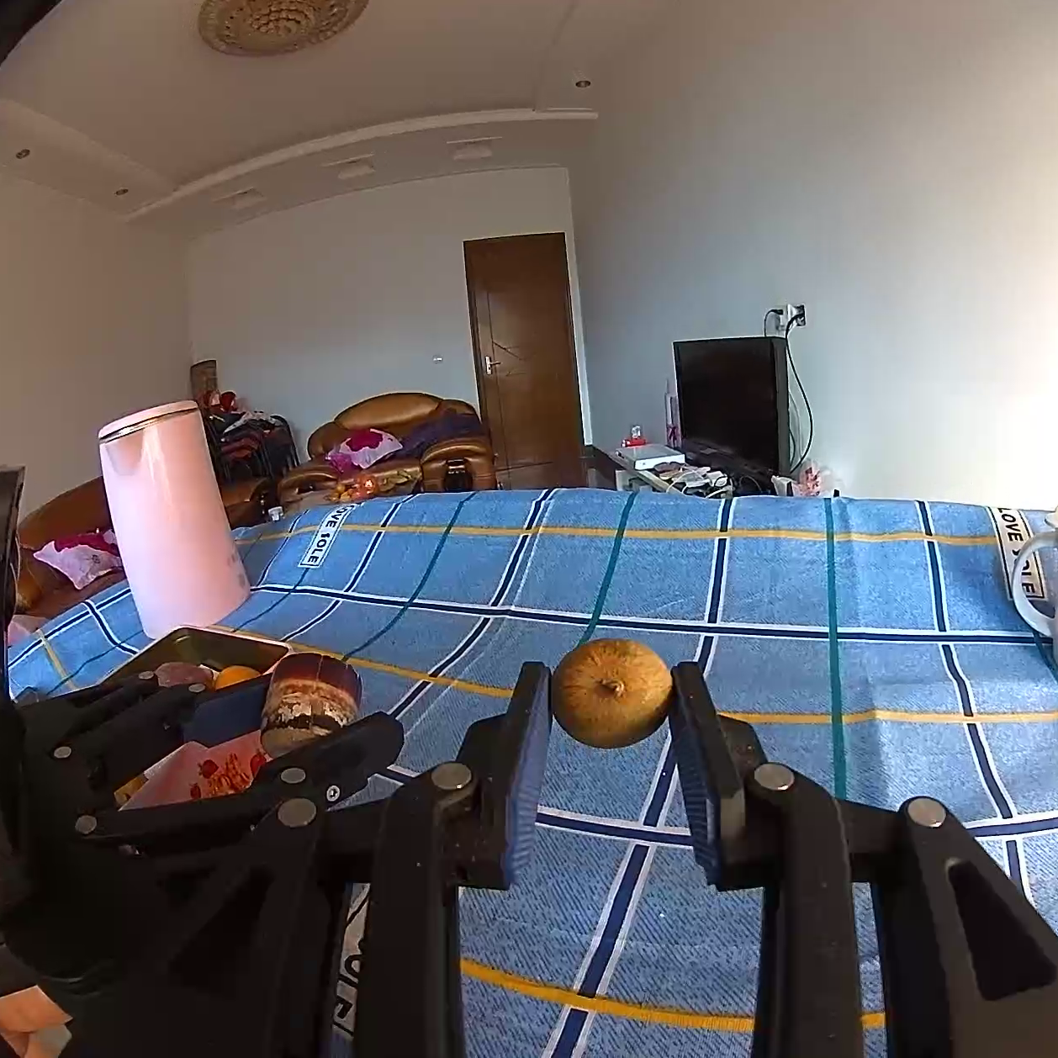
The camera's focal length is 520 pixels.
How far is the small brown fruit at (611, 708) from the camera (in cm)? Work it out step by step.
Physical size: about 2.4 cm
Endpoints: (611, 639), (611, 748)
Size in pixels = 748 - 639 = 109 px
Distance = focal length * physical size / size in pixels = 520 * 2.4 / 109 = 11.4 cm
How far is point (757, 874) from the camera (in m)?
0.06
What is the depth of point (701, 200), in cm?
187.6
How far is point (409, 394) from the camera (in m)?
3.77
